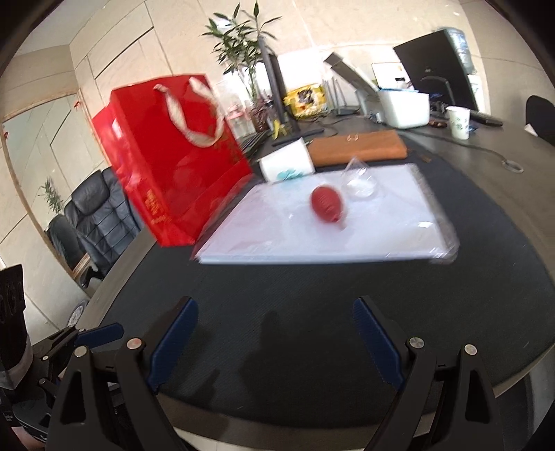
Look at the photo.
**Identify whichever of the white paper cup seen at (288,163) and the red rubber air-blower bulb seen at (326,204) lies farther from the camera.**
the white paper cup

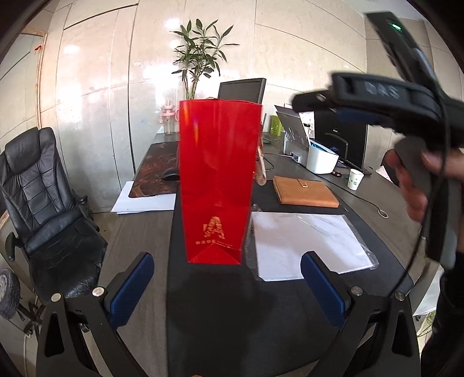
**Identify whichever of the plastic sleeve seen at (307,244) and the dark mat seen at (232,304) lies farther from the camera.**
the plastic sleeve

